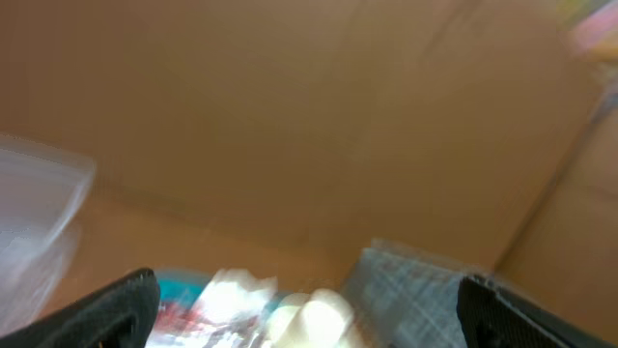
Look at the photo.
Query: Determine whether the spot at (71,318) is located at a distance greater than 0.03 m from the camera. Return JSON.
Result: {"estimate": true}
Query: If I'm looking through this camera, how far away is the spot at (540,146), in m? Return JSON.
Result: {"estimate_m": 0.845}
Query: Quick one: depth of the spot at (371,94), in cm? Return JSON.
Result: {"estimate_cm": 65.2}
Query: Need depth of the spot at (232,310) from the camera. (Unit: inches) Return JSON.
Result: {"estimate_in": 15.9}
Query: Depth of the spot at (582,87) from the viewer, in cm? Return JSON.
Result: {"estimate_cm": 81.9}
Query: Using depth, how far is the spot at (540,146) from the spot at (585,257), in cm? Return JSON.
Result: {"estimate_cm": 31.3}
